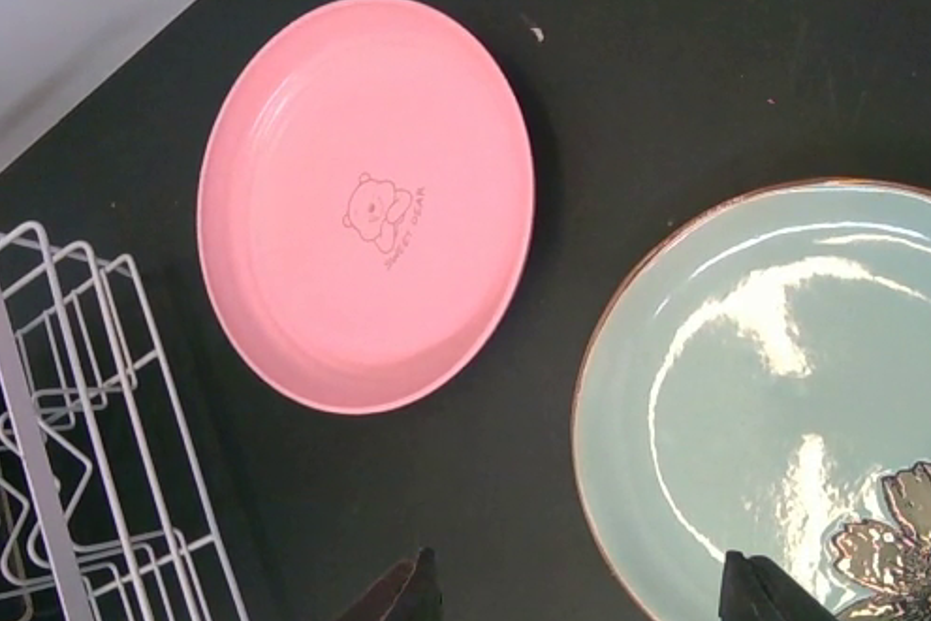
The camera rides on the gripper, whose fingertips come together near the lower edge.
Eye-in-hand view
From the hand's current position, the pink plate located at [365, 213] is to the left.
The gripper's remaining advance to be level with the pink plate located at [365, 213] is 11.6 in.
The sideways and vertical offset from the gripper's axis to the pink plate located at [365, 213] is 4.2 in left and 1.4 in down.
